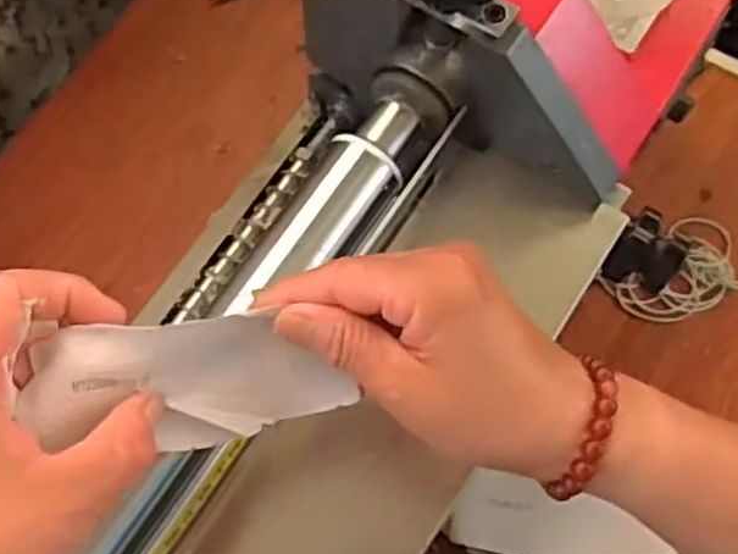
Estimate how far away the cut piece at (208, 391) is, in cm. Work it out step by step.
Endpoints: (14, 412), (357, 386)
Actual size ≈ 12.8 cm
Size in the image = √((357 - 14)² + (412 - 386)²) = 344 px
Focal length ≈ 830 px
Depth = focal length × actual size / size in the image = 830 × 12.8 / 344 = 30.9 cm
